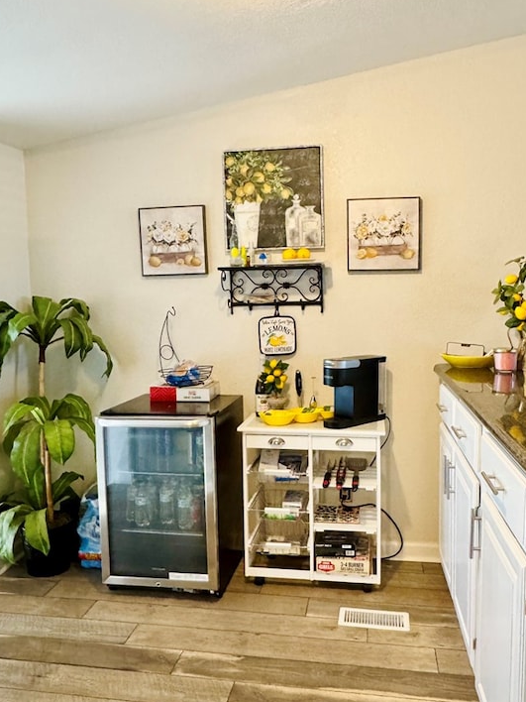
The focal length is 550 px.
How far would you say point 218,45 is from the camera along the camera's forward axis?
2.23m

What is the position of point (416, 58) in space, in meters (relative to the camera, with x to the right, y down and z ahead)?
(0.76, -1.45, 2.71)

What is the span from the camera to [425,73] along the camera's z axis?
8.92ft

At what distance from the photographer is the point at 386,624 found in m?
2.36

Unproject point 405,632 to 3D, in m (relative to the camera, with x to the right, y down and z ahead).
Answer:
(0.59, 1.16, 2.30)

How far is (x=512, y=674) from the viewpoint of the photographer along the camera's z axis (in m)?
1.32

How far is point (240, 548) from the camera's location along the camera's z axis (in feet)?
9.82

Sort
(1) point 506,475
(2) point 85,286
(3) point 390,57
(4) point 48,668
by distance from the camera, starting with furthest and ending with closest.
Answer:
1. (2) point 85,286
2. (3) point 390,57
3. (4) point 48,668
4. (1) point 506,475

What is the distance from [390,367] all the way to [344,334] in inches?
11.7

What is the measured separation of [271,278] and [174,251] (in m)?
0.56

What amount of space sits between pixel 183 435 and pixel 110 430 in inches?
13.9

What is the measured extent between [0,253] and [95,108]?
3.00ft

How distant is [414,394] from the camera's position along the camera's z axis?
2.87 metres

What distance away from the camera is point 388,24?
89.4 inches

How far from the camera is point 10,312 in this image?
2.81 m

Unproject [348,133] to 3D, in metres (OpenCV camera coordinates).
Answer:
(0.44, -1.11, 2.82)

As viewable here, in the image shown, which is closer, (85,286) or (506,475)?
(506,475)

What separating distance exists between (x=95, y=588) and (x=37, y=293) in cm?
164

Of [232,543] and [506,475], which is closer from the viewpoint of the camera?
[506,475]

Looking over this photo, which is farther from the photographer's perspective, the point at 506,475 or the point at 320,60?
the point at 320,60

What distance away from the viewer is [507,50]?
2633 mm

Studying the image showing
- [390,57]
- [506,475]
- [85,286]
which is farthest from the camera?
[85,286]

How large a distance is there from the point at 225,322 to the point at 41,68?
1.44 m
